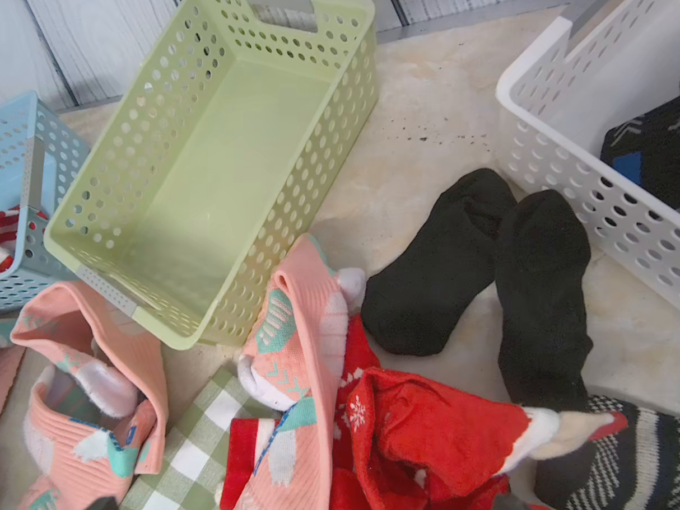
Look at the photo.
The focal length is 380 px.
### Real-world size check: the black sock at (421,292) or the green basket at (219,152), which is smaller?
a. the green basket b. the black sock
b.

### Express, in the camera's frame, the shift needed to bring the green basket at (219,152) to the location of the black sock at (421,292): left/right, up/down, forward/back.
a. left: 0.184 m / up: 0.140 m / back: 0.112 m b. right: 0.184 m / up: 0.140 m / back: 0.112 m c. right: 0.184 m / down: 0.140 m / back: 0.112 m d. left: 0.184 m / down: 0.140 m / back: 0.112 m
c.

